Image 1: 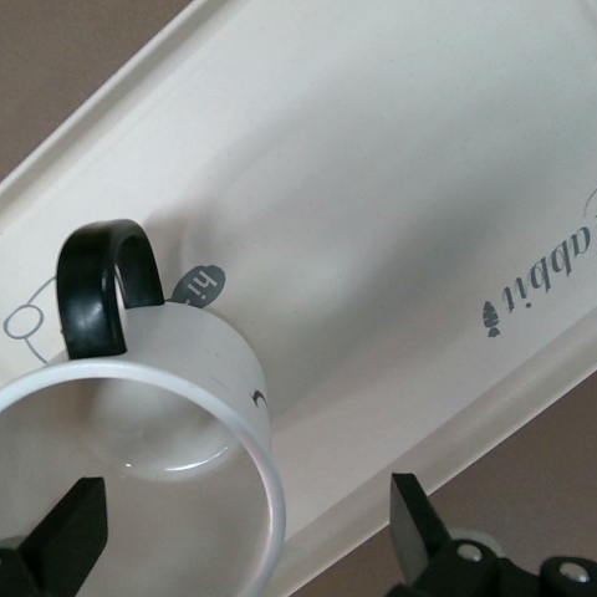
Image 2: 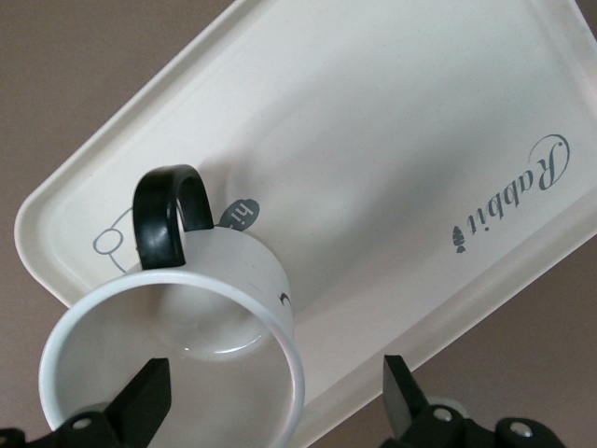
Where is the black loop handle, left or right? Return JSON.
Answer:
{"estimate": "left"}
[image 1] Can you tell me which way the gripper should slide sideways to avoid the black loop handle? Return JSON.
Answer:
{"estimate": "right"}
